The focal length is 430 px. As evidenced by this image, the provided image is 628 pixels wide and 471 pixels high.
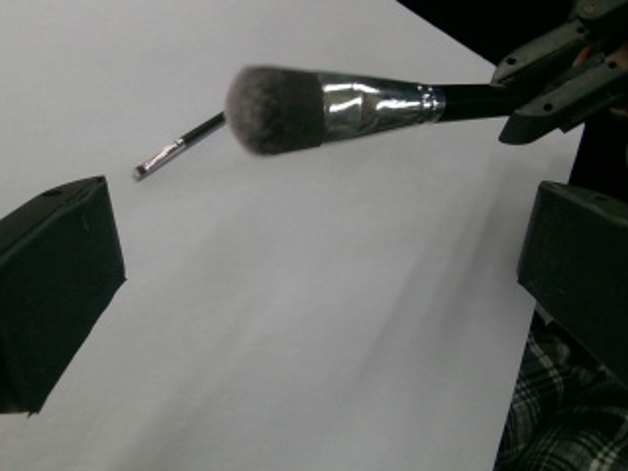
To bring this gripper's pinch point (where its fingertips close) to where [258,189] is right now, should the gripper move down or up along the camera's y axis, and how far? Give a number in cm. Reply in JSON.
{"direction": "up", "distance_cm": 2.2}

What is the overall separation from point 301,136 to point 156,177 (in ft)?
0.481

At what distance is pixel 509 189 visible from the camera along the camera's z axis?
0.342m

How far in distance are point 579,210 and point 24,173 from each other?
223mm

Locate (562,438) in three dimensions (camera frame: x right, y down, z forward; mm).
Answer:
(151, 124, 264)

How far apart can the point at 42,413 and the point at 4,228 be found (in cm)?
11.7

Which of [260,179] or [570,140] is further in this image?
[570,140]

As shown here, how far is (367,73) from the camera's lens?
1.200ft

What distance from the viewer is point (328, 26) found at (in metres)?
0.390

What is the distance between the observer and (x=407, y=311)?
235 millimetres

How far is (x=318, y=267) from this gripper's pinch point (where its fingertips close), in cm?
12.4

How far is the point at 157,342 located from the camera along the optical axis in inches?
6.97

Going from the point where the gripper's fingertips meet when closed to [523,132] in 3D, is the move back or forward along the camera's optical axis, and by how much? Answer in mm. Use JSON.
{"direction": "forward", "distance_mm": 57}

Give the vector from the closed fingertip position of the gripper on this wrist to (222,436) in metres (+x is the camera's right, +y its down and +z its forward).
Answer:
(-0.036, 0.084, 0.058)

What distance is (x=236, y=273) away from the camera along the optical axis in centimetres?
20.9

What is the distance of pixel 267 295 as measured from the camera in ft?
0.686

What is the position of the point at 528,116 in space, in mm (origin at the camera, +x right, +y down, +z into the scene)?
(78, -43, 157)

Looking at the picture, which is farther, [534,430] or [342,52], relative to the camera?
[342,52]

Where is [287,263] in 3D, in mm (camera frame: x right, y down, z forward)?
(-14, 15, 224)

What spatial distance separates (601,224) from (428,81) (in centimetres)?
35.8

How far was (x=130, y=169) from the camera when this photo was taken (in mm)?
222

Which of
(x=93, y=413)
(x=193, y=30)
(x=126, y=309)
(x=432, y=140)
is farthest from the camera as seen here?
(x=432, y=140)

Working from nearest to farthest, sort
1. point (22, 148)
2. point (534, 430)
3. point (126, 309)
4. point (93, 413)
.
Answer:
point (93, 413)
point (126, 309)
point (22, 148)
point (534, 430)

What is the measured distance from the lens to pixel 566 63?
0.169 meters

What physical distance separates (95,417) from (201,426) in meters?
0.039

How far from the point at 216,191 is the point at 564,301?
0.187 meters

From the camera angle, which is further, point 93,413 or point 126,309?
point 126,309
